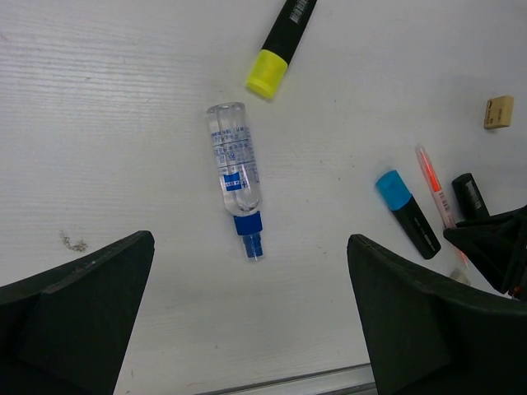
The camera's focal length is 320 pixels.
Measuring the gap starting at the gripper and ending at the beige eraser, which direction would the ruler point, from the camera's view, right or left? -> right
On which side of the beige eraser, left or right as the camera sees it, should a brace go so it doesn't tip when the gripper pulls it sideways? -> left
